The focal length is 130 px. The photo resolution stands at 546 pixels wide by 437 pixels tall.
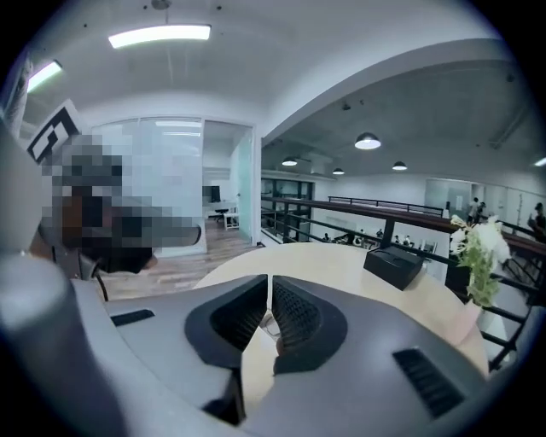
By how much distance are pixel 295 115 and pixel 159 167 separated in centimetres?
220.4

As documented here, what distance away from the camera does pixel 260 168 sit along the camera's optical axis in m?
2.295

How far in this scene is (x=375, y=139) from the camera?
176.6 centimetres

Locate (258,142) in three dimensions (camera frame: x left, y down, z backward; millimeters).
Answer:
(217, -1308, -2194)

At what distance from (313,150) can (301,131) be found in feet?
4.477

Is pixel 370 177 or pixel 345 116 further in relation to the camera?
pixel 370 177

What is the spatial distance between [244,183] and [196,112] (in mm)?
1616

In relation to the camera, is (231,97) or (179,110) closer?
(179,110)

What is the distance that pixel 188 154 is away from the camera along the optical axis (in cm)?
178.1

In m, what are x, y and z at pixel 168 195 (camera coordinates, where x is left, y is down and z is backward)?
(1.661, -0.295, -1.768)

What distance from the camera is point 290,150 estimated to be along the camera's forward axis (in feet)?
16.299

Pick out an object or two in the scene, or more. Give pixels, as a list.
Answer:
- black glasses case [392, 266]

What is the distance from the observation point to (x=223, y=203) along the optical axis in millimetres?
3649

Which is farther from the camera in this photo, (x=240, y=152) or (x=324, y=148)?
(x=324, y=148)

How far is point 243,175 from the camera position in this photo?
2.685m

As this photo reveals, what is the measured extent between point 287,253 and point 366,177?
6.369 metres

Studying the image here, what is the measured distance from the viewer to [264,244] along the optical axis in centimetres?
239.6

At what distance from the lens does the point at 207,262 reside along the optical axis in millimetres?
1881
